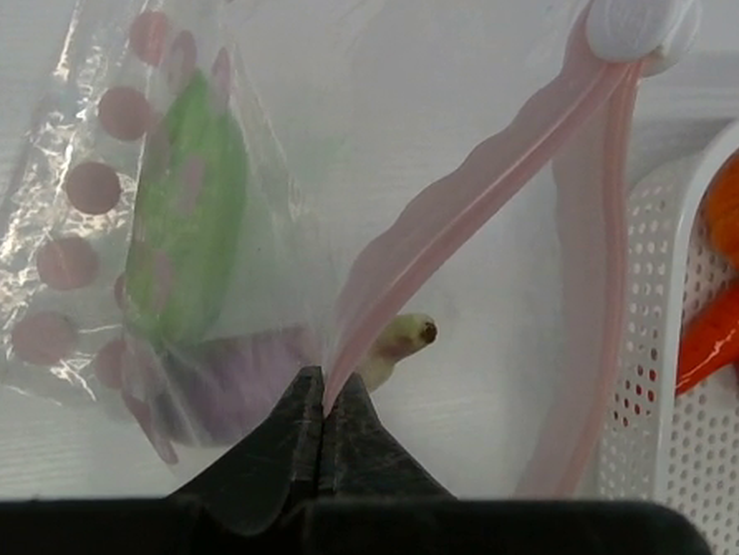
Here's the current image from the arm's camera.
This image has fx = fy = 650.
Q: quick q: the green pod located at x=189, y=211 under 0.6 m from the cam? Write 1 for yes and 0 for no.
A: 1
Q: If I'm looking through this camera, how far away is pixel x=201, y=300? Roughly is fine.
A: 0.34 m
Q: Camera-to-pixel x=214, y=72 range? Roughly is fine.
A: 0.33 m
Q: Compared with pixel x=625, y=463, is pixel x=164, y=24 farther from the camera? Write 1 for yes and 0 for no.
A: 0
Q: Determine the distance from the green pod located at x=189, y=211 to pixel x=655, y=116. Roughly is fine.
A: 0.29 m
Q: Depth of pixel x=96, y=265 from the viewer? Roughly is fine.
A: 0.33 m
